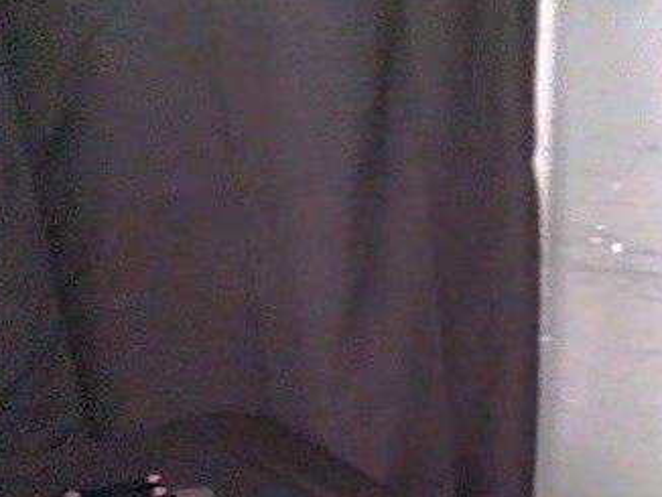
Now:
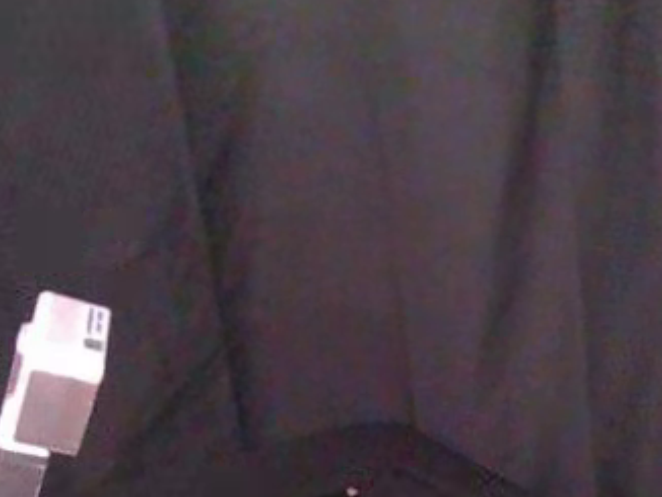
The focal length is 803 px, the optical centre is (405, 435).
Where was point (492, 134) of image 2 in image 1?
[340, 124]
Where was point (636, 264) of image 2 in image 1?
[487, 257]
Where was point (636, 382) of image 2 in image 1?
[490, 373]
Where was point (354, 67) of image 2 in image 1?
[196, 51]
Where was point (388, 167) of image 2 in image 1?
[235, 154]
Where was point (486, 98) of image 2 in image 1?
[333, 87]
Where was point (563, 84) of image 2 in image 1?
[411, 76]
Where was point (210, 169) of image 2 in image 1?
[43, 150]
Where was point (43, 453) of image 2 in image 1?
out of view
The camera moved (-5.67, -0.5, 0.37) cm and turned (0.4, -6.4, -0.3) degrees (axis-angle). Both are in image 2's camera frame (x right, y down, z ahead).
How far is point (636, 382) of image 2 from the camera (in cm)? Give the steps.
In image 1: (490, 373)
Lens distortion: small
Corrected for the turn = (490, 373) rotated by (-0.4, 6.4, 0.3) degrees = (582, 378)
Disparity in x = 582 − 636 = -54 px
Pixels from centre = 582 − 405 = 177 px
Depth = (focal length × move right − pixels from centre × move ahead) / disparity = (803 × (-5.67) − 177 × 0.37) / (-54) = (-4553.01 − 65.49) / (-54) = -4618.5 / (-54) = 85.5 cm
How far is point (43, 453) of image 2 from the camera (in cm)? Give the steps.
In image 1: out of view, so can't triangulate
Depth ≈ 27.4 cm
